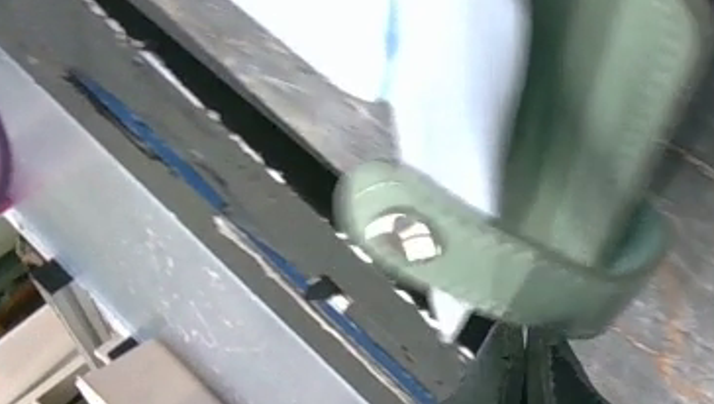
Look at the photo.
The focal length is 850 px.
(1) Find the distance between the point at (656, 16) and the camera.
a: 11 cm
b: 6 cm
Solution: a
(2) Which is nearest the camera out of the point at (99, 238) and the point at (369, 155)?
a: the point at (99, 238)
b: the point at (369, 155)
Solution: b
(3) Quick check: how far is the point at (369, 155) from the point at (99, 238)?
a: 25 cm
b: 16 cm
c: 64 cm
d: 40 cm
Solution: d
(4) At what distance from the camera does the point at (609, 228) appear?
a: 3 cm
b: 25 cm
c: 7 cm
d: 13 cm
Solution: d
